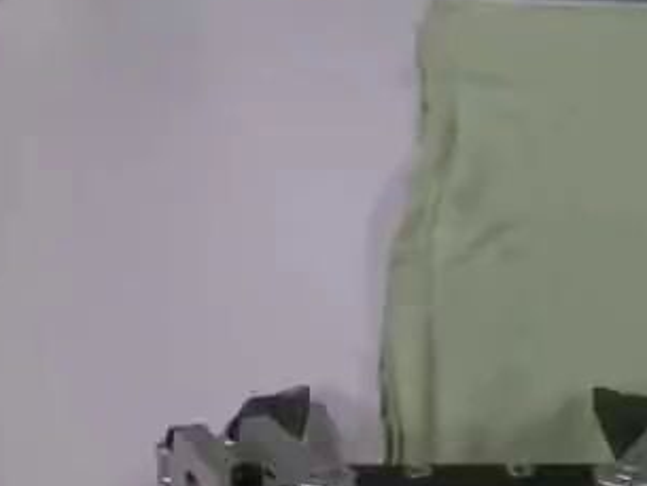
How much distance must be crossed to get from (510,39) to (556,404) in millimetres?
338

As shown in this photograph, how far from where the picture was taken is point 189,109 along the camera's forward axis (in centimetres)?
41.9

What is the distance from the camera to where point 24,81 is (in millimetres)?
462

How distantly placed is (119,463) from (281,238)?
0.120 meters

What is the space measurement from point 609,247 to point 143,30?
38.2 cm

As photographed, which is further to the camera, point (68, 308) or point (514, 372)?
point (68, 308)

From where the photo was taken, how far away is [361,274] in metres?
0.286

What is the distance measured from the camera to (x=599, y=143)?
0.360 m

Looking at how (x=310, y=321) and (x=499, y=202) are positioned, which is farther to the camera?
(x=499, y=202)

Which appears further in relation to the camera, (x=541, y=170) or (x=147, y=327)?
(x=541, y=170)

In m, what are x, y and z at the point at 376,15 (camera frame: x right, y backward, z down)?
(0.042, -0.540, -0.176)

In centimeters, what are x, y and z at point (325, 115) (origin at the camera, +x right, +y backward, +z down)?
(0.2, -40.4, -7.3)

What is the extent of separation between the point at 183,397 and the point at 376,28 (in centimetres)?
35.9

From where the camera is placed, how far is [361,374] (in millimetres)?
242

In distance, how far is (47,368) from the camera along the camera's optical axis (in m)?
0.256

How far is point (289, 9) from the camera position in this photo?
56.0cm

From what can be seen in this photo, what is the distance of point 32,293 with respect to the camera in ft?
0.949

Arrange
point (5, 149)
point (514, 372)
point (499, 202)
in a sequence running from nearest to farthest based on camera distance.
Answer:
point (514, 372) → point (499, 202) → point (5, 149)

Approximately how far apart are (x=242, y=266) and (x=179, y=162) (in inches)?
3.80

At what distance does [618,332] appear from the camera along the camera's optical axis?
0.808ft

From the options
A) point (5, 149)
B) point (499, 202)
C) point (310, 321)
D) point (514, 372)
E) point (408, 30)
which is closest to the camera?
point (514, 372)

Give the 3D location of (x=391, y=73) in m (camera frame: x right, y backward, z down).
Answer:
(0.045, -0.451, -0.110)

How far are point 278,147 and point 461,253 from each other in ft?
0.424
